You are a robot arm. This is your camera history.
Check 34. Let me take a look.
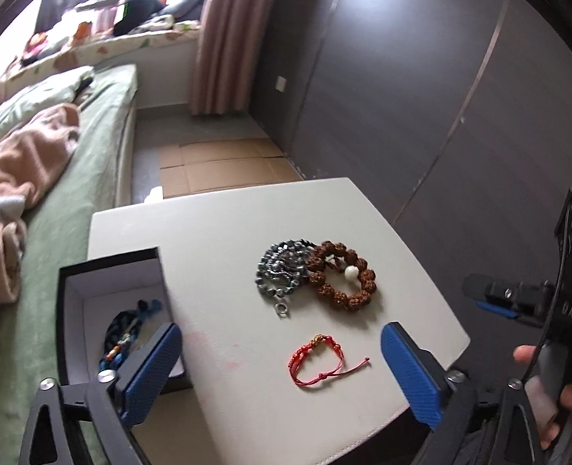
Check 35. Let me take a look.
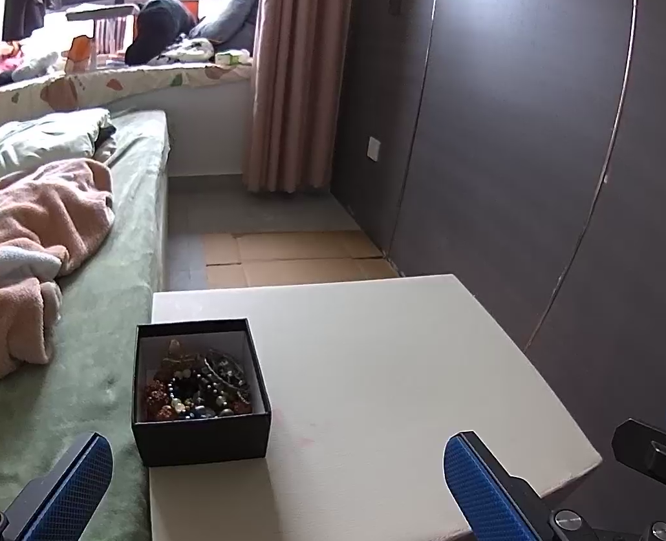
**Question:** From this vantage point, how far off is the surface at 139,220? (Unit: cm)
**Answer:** That's 64.0 centimeters.

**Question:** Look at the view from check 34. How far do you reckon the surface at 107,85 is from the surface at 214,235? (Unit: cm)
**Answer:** I'd say 94.8 centimeters.

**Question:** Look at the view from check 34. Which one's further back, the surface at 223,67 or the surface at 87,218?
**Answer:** The surface at 223,67 lies farther out.

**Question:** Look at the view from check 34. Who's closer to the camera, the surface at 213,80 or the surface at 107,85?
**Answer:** the surface at 107,85

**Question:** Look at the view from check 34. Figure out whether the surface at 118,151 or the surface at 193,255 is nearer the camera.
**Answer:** The nearer one is the surface at 193,255.

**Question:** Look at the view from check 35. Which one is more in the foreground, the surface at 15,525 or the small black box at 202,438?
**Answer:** Looks like the surface at 15,525.

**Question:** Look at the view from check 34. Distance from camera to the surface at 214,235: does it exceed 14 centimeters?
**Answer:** yep

